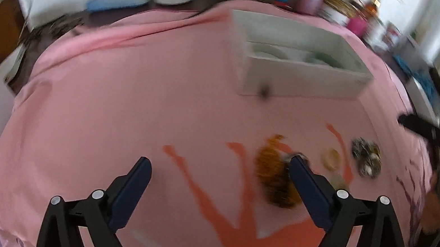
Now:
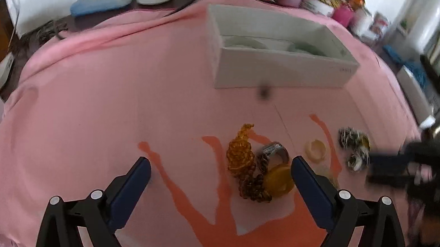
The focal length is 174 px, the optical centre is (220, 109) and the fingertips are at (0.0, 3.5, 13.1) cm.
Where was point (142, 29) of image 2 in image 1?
[162, 30]
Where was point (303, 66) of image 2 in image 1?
[322, 77]
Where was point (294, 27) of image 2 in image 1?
[313, 37]
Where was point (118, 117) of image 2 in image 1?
[140, 118]
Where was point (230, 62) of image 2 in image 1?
[257, 71]
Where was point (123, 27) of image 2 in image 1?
[143, 26]
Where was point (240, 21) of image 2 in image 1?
[263, 28]
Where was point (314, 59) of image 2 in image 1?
[332, 71]
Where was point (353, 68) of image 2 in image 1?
[366, 80]
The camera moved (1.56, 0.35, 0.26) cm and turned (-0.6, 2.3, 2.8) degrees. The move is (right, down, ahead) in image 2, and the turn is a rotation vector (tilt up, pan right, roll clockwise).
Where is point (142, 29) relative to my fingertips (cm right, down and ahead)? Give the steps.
Same point in image 1: (162, 30)
Lens distortion: too large to triangulate
Depth by eye ≈ 19.2 cm
Right of the camera ≈ -10.2 cm
Down from the camera ≈ -10.5 cm
Offset = (right, down, depth) − fingertips = (-10.2, -10.5, 19.2) − (0.0, 3.5, 13.1) = (-10.2, -14.0, 6.1) cm
Between the fingers? no
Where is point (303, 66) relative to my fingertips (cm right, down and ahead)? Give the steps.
Same point in image 1: (322, 77)
Lens distortion: too large to triangulate
Depth by eye ≈ 15.3 cm
Right of the camera ≈ 8.1 cm
Down from the camera ≈ -4.3 cm
Offset = (right, down, depth) − fingertips = (8.1, -4.3, 15.3) − (0.0, 3.5, 13.1) = (8.1, -7.8, 2.2) cm
Between the fingers? no
